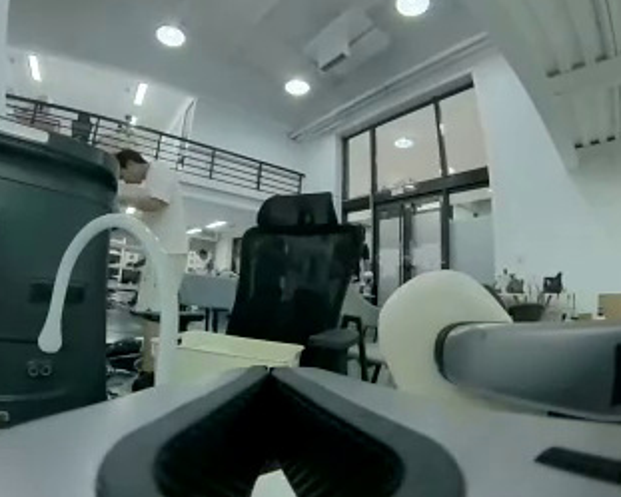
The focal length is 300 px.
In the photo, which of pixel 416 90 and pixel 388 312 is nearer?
pixel 388 312

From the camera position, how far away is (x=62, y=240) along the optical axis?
49.1 cm

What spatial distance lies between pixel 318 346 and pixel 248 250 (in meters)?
0.665

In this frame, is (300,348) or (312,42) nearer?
(300,348)

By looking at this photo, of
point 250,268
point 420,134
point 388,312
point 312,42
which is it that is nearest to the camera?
point 388,312

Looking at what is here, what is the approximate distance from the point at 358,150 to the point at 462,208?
8.812ft

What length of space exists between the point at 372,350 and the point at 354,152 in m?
5.718

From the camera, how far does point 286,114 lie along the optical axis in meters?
6.394

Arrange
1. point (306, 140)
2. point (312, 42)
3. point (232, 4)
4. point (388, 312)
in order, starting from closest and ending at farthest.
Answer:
point (388, 312), point (232, 4), point (312, 42), point (306, 140)

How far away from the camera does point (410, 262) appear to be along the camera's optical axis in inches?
209.19

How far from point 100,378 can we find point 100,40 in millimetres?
5949

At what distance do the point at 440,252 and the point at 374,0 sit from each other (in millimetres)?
4080

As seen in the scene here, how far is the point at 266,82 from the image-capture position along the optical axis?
210.97 inches

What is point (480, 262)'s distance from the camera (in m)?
4.390

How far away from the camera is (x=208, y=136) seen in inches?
222.34

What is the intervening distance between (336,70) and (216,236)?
13.016 feet

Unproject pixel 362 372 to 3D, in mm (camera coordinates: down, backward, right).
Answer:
(573, -1371, 247)

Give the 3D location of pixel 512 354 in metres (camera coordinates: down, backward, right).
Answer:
(0.036, -0.092, 0.067)

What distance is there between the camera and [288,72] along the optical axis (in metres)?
5.174

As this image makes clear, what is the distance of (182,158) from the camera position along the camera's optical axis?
5.378 metres

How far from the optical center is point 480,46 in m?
4.034

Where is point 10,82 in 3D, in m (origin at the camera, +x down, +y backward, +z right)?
(-2.865, -3.267, -5.182)

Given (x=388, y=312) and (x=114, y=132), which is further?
(x=114, y=132)
